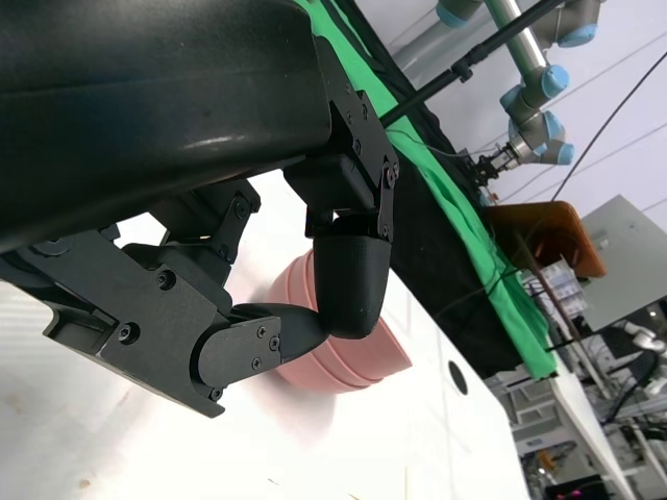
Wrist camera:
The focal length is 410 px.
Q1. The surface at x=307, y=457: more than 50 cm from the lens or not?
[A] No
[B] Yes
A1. [A] No

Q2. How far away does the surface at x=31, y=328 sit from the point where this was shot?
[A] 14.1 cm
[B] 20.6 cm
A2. [B] 20.6 cm

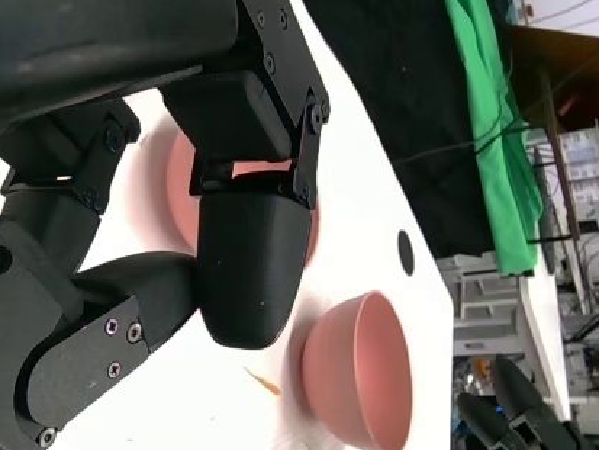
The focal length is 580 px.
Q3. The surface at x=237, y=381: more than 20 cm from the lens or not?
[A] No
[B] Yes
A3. [B] Yes

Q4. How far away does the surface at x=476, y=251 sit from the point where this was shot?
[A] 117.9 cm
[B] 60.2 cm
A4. [A] 117.9 cm

